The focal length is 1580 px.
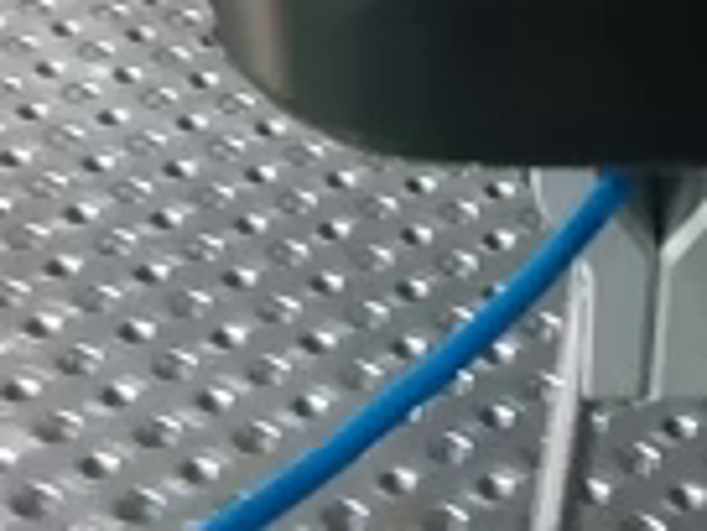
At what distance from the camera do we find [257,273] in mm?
370

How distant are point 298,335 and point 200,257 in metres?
0.039

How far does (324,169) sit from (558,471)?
5.98 inches

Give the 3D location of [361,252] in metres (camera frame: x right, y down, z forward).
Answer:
(0.002, -0.003, 0.378)

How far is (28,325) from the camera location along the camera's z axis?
357 millimetres

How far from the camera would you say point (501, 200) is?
0.394 meters

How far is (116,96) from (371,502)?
0.155 meters

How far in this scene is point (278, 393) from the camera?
0.340 metres

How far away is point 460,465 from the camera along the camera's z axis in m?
0.324

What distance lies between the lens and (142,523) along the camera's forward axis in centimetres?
31.5

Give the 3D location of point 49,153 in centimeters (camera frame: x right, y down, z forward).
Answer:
(-7.5, -2.8, 40.3)

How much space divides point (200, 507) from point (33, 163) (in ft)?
0.399

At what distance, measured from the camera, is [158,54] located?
441 millimetres

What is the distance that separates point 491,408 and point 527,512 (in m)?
0.030

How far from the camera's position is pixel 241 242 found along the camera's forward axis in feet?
1.241

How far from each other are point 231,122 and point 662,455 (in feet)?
0.496

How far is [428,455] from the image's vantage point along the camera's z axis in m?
0.329

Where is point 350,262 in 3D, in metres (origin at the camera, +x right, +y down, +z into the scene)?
(-0.001, -0.001, 0.373)
